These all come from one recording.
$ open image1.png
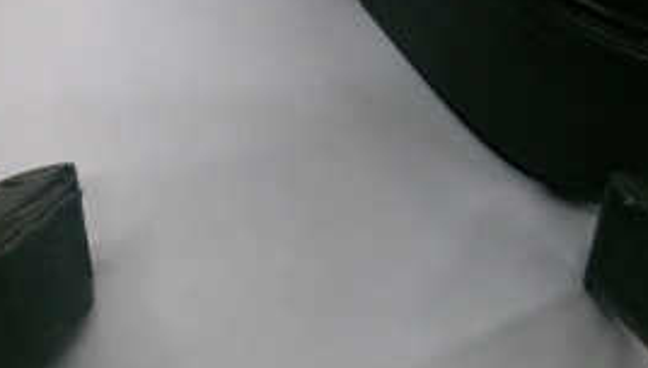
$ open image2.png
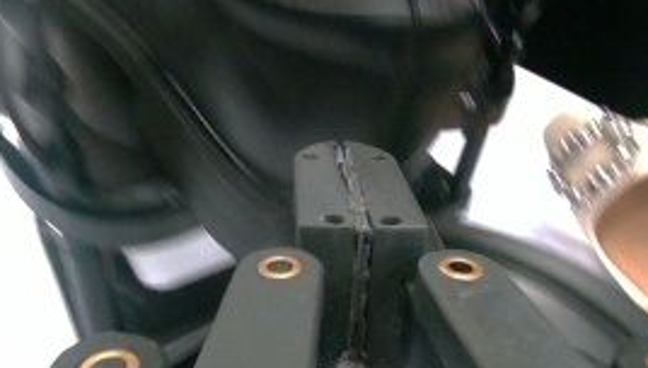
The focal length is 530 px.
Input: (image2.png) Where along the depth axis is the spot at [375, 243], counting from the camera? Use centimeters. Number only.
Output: 8.7
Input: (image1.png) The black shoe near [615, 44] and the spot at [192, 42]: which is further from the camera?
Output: spot at [192, 42]
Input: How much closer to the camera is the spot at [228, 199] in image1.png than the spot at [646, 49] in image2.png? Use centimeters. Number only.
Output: 87.1
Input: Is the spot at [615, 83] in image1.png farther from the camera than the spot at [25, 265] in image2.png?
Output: no
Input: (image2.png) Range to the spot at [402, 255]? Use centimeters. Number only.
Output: 8.8
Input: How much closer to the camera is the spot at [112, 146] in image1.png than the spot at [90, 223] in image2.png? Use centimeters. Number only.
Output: 7.9
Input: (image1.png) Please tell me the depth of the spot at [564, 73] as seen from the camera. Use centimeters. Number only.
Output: 9.6
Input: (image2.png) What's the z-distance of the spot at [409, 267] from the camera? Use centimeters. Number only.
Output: 8.8
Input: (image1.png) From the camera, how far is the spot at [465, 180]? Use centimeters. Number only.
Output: 10.5
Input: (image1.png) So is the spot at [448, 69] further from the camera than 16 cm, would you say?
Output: no
